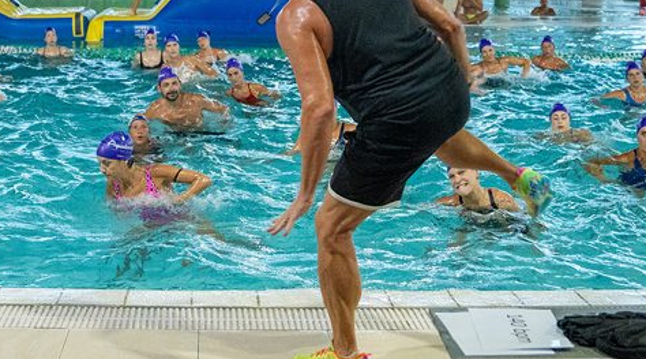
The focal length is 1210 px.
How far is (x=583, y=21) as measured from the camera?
21417 mm

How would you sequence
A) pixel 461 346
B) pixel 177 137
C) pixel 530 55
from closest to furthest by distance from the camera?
1. pixel 461 346
2. pixel 177 137
3. pixel 530 55

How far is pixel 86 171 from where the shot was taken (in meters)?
8.64

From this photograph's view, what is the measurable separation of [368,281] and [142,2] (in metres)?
17.0

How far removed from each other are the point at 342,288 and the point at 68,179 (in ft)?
17.0

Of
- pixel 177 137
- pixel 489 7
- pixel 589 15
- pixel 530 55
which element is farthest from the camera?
pixel 489 7

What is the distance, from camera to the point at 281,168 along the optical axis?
8.77 metres

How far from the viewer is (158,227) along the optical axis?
689 cm

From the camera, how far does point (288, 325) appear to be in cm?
414

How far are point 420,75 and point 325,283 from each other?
2.16ft

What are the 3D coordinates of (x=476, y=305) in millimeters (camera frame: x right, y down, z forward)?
(533, 437, 4322)

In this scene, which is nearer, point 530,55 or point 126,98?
point 126,98

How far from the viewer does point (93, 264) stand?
6.36 m

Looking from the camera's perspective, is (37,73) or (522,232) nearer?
(522,232)

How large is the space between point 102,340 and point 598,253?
3.63 meters

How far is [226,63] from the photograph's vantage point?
13.0 metres

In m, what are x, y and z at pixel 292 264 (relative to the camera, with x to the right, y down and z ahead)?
(-0.16, 0.44, 6.41)

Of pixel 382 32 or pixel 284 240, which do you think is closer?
pixel 382 32

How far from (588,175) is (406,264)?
2463 mm

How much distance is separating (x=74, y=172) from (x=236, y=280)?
2.86 metres

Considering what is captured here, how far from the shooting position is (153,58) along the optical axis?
533 inches

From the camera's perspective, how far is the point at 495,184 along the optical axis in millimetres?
7988

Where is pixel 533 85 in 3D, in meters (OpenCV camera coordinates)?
(2.20, -0.99, 12.87)
